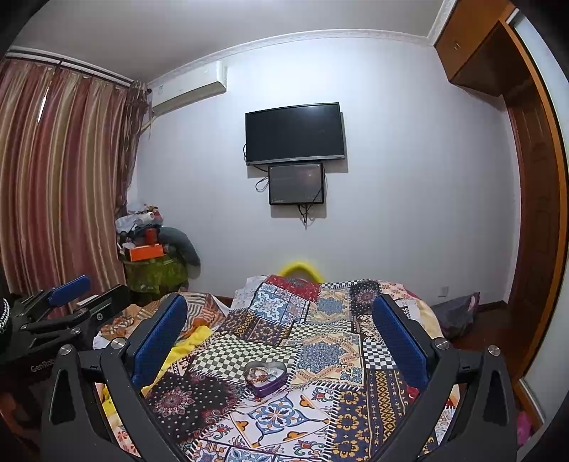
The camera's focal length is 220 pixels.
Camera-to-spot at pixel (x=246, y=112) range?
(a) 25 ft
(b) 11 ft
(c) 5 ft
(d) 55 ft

c

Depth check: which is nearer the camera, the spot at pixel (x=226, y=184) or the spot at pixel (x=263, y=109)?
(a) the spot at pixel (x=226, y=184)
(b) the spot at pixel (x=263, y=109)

b

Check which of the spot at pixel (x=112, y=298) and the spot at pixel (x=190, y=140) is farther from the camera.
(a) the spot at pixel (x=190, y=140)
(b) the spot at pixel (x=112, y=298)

a

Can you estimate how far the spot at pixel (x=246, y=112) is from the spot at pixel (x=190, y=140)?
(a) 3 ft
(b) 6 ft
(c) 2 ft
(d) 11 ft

c

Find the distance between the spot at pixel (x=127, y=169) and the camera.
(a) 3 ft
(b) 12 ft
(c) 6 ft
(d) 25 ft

c

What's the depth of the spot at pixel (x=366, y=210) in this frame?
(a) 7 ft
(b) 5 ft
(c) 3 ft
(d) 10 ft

b

